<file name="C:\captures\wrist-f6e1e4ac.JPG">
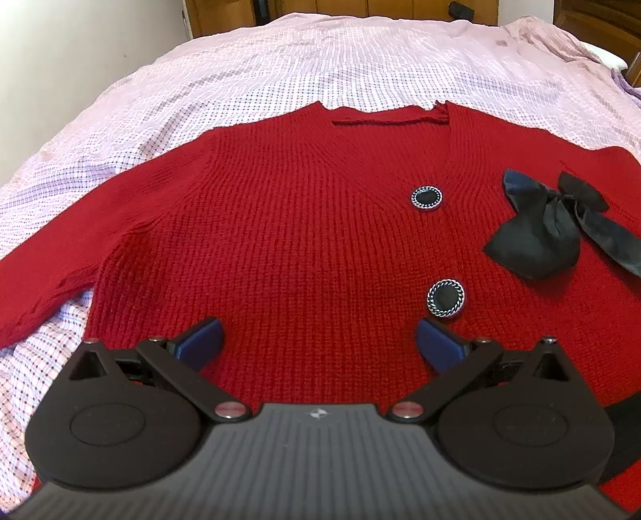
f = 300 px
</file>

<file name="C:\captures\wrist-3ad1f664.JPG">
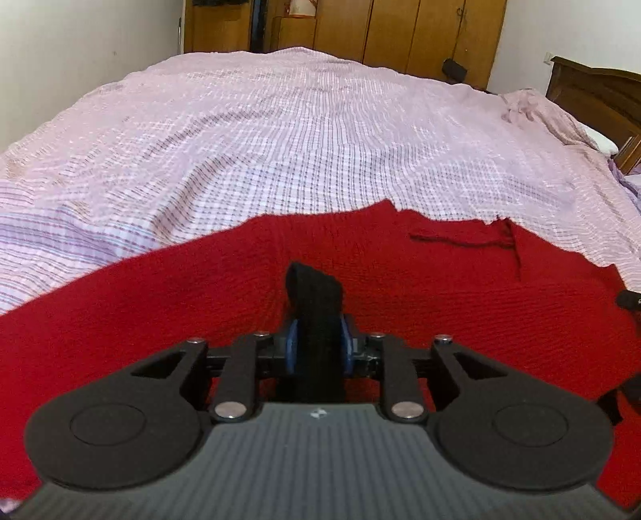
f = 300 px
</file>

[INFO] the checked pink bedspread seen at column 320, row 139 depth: 36.7 centimetres
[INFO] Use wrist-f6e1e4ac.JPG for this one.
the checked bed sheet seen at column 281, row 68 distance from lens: 44.2 centimetres
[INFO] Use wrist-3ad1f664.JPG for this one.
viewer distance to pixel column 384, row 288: 19.8 centimetres
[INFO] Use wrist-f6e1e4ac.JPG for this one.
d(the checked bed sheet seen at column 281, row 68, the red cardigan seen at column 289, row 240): 41.6 centimetres
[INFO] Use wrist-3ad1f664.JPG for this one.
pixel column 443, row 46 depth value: 187.5 centimetres
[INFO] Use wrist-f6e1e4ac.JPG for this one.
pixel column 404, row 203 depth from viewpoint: 19.2 centimetres
